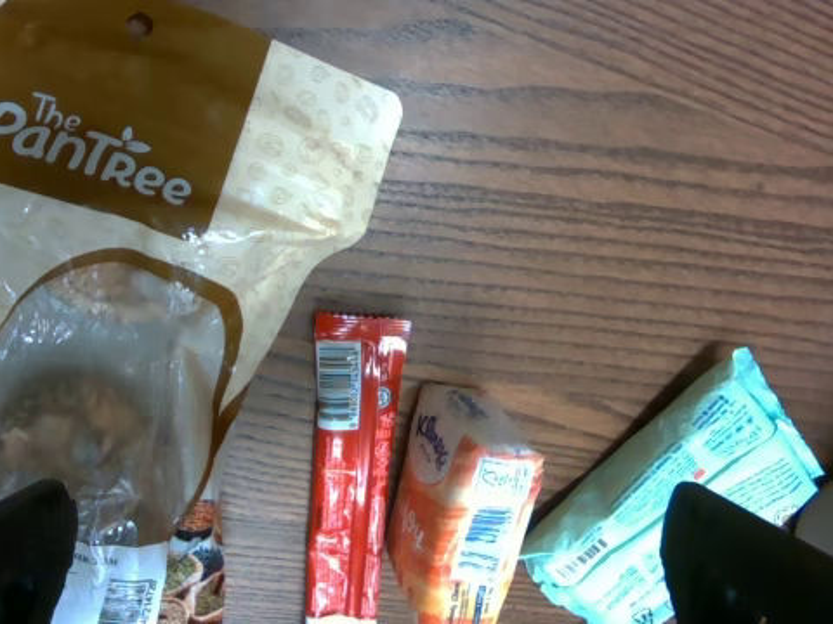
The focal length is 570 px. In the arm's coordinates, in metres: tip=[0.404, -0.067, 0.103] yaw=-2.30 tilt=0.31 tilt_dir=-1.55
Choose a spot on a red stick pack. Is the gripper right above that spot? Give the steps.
Red stick pack: pixel (358, 340)
Where the gripper would land: (288, 335)
Offset right in the image: about 0.023 m
Offset up in the image: about -0.001 m
Image right, in the arm's axes = (cos(yaw), sin(yaw)) = (cos(-2.30), sin(-2.30)) = (-0.666, -0.746)
Image up, in the arm's axes = (-sin(yaw), cos(yaw)) = (0.746, -0.666)
Move = offset right * image right + offset up * image up = 0.023 * (-0.666, -0.746) + (-0.001) * (0.746, -0.666) = (-0.016, -0.016) m
New position = tip + move = (0.404, -0.067) + (-0.016, -0.016) = (0.388, -0.083) m
Length of the move = sqrt((-0.016)^2 + (-0.016)^2) = 0.023 m
Lined up (within 0.02 m)? 0.023 >= 0.02, so no
